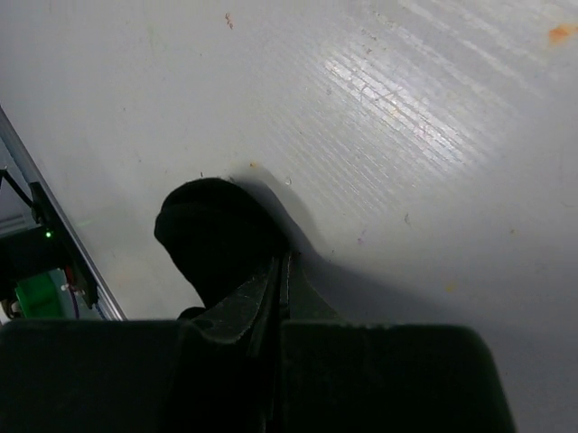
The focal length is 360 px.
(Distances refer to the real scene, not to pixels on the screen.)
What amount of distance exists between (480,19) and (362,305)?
9.4 centimetres

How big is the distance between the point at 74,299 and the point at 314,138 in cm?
56.6

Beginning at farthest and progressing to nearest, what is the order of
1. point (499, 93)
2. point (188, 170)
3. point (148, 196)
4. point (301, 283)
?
1. point (148, 196)
2. point (188, 170)
3. point (301, 283)
4. point (499, 93)

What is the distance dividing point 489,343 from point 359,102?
0.257 ft

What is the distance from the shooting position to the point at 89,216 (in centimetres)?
37.1

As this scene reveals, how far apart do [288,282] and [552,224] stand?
0.07m

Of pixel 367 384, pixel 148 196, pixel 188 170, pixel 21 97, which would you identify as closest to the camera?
pixel 367 384

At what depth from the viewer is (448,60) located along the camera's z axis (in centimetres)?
8.4

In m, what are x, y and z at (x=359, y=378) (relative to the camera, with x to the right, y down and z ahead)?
(0.005, 0.014, 0.031)

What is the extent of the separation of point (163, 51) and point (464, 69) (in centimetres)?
14.3

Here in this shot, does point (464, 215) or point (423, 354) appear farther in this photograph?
point (464, 215)

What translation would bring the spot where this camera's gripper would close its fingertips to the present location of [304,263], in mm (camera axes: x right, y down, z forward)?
(9, 2, -3)

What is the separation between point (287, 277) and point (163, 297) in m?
0.21

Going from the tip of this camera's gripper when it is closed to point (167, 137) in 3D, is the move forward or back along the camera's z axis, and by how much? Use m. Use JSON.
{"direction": "forward", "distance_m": 0.045}

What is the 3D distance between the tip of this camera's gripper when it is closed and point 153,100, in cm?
11.7

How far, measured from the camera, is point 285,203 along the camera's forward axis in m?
0.14

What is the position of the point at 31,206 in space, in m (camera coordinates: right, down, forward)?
(-0.421, -0.014, 0.558)

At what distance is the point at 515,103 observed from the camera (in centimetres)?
7.7

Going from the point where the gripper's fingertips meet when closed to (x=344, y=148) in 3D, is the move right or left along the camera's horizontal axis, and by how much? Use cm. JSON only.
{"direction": "right", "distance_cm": 2.1}

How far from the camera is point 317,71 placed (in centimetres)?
11.1

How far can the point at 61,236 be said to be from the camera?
0.47m

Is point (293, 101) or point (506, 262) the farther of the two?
point (293, 101)

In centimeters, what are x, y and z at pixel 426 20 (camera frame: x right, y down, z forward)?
(3.1, -4.7, 8.4)

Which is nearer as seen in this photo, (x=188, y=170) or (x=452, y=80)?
(x=452, y=80)

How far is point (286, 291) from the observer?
9.7cm

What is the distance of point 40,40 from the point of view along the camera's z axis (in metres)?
0.30

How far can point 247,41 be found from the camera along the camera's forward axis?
0.421 ft
